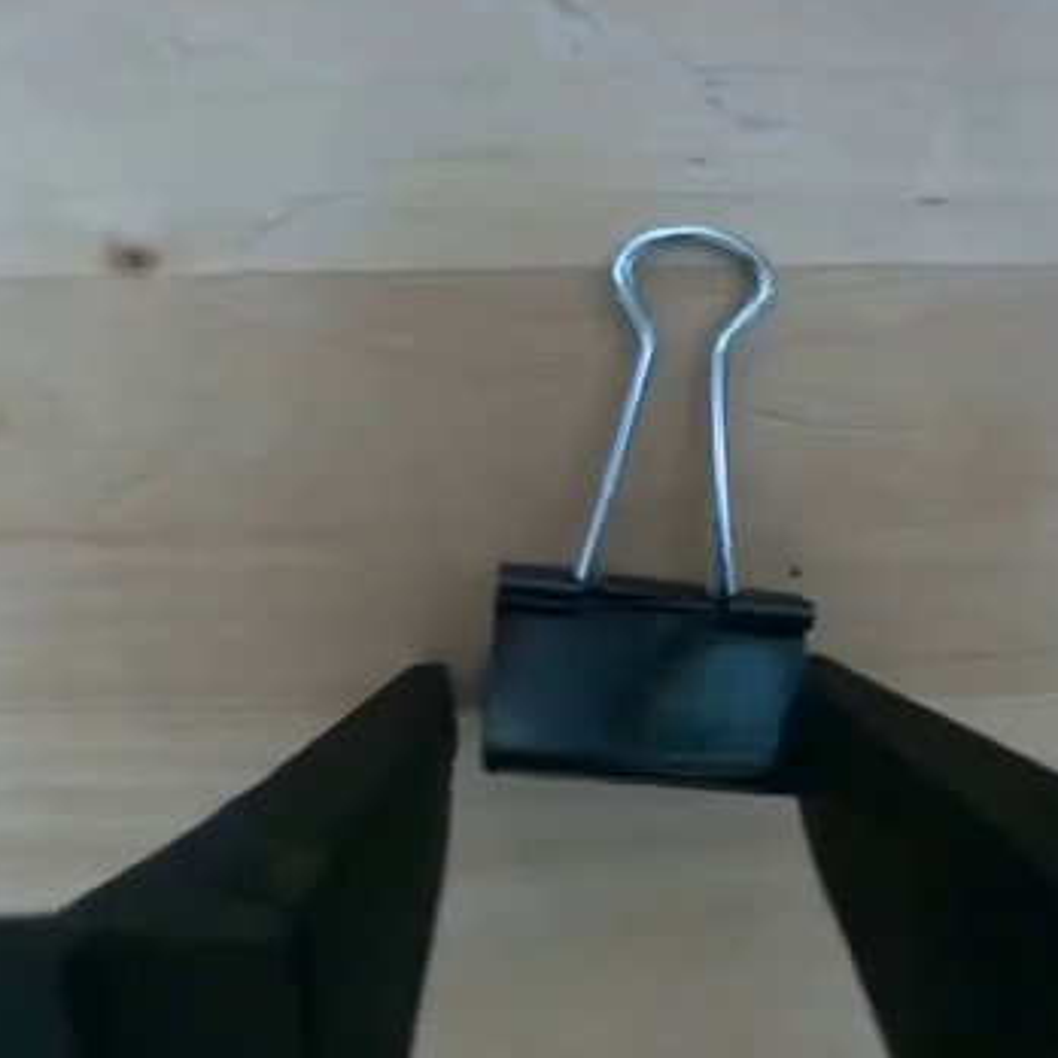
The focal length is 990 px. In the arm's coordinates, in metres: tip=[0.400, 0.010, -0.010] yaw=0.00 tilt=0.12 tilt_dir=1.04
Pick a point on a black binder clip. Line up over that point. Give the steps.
Black binder clip: pixel (643, 670)
Spot straight below the gripper: (609, 692)
Gap right in the image ~ 0.001 m
Gap up in the image ~ 0.007 m
Image right, in the arm's axes = (cos(yaw), sin(yaw)) = (cos(0.00), sin(0.00)) = (1.000, 0.000)
Image up, in the arm's axes = (-sin(yaw), cos(yaw)) = (0.000, 1.000)
Move = gap right * image right + gap up * image up = 0.001 * (1.000, 0.000) + 0.007 * (0.000, 1.000) = (0.001, 0.007) m
New position = tip + move = (0.400, 0.010) + (0.001, 0.007) = (0.401, 0.017) m
Length of the move = sqrt(0.001**2 + 0.007**2) = 0.007 m
Lined up before the move (within 0.02 m)? 0.007 < 0.02, so yes
